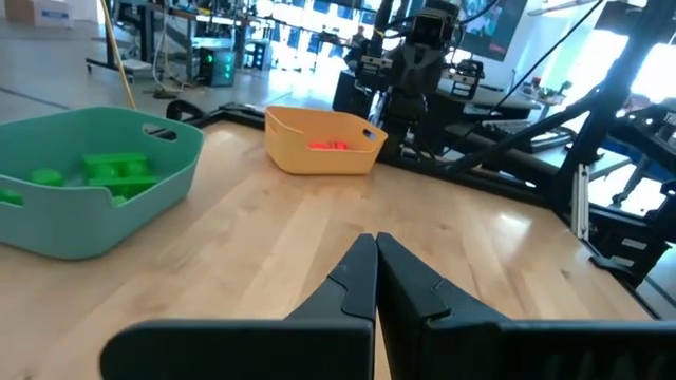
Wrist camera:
**Question:** How distant is the point at x=567, y=318 from the point at x=85, y=33 in centimetres?
**Answer:** 701.5 centimeters

**Question:** How far does the camera sit from the point at x=475, y=301 in centimetres?
**Answer:** 6.4 centimeters

**Question:** what depth is the point at x=126, y=191 at
Answer in centimetres.
**Answer:** 35.3 centimeters

**Question:** Guess how far the point at x=567, y=318 is from the lens. Answer in centimetres.
**Answer:** 38.0 centimeters

**Question:** I want to know how far the point at x=83, y=20 is from the point at x=475, y=301. Answer in centimetres.
**Answer:** 691.1 centimeters

**Question:** In this picture, how far from the camera is the point at x=507, y=211 in centimetres?
**Answer:** 63.7 centimeters

**Question:** camera distance: the point at x=85, y=33 less than the point at x=388, y=285?
**Answer:** no

**Question:** So how far away from us is the point at x=83, y=20 in this picture in centimetres?
**Answer:** 511.7 centimeters

